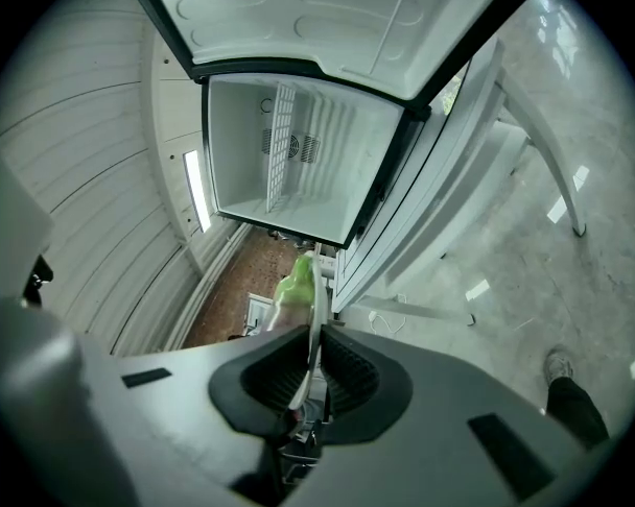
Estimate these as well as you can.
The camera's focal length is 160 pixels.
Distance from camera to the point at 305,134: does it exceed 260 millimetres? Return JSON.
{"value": true}

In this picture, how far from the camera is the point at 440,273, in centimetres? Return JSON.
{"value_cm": 96.5}

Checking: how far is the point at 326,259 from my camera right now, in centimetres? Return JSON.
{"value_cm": 330.2}

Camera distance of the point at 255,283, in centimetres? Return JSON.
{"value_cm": 325.0}

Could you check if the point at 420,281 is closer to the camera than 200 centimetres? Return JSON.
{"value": true}

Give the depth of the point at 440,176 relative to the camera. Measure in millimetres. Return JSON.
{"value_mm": 199}

